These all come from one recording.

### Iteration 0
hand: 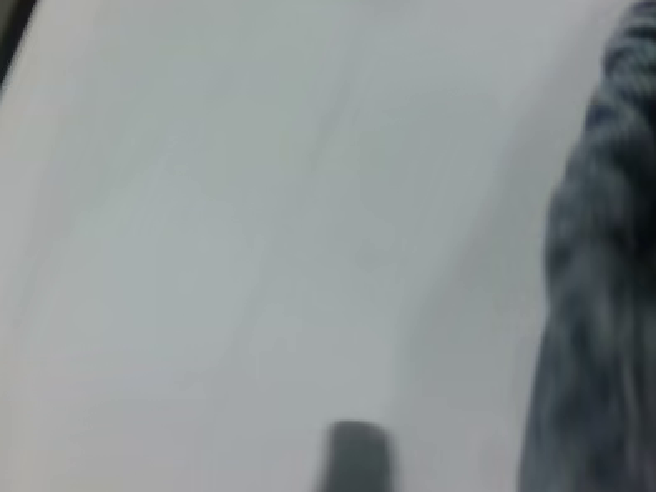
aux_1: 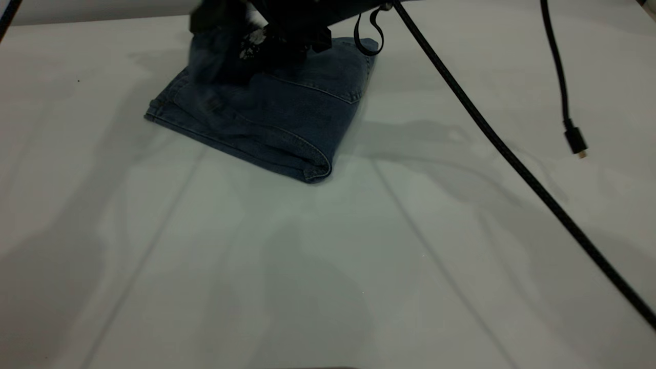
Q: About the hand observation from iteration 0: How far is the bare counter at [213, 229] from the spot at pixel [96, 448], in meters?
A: about 0.117 meters

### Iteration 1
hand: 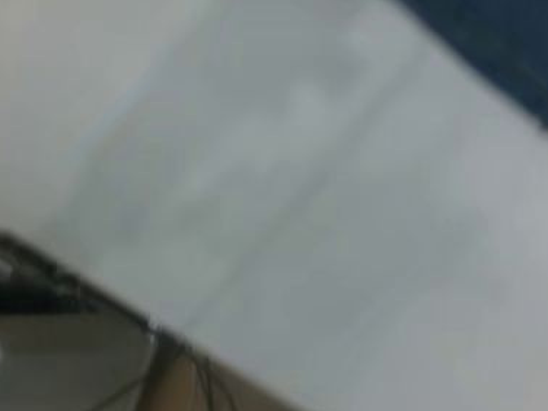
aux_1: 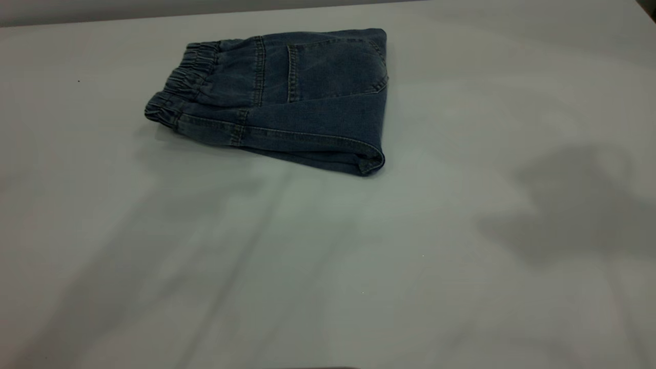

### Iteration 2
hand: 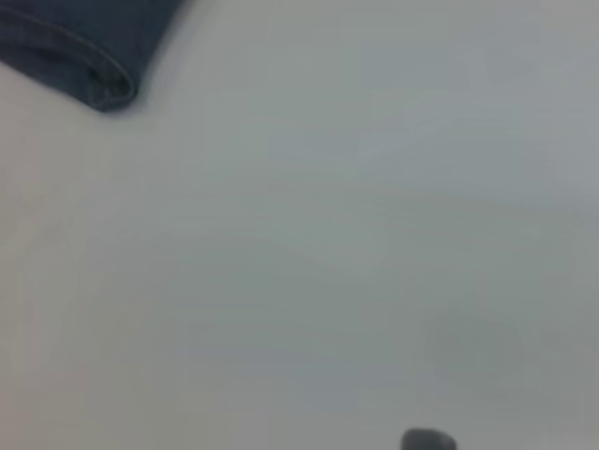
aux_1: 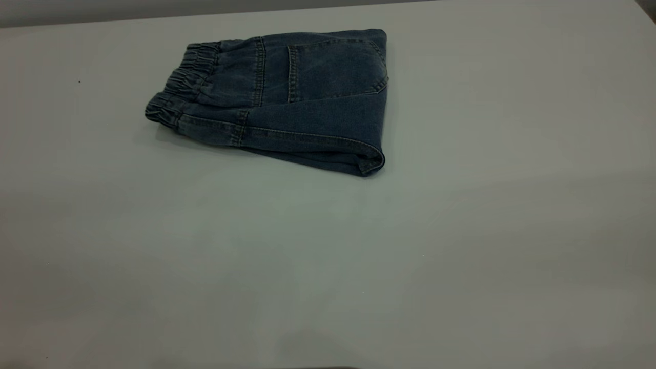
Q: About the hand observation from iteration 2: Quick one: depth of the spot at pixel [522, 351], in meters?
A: about 0.416 meters
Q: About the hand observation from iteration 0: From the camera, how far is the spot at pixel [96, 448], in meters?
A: about 0.457 meters
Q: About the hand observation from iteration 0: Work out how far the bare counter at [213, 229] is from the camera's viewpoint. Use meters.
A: about 0.431 meters
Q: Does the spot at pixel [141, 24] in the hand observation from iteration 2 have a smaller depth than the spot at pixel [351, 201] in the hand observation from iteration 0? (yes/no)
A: no
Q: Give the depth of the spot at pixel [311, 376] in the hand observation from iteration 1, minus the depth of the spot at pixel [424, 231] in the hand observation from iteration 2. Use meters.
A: 0.069 meters
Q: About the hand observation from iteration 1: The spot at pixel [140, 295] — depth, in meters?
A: about 0.587 meters
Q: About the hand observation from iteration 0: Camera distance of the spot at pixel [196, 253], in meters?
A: about 0.436 meters
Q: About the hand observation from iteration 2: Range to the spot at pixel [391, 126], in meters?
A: about 0.488 meters
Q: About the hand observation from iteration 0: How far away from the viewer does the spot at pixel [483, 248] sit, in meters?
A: about 0.315 meters
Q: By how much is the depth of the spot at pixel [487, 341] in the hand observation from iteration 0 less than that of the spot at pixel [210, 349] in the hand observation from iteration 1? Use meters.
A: 0.252 meters
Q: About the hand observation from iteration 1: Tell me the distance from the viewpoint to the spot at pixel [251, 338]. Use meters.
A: about 0.544 meters
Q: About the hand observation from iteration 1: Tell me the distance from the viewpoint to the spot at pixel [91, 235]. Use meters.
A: about 0.612 meters
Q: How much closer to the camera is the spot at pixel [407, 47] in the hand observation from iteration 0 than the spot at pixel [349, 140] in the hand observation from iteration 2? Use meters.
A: 0.117 meters
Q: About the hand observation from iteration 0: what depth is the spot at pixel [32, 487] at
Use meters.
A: about 0.493 meters
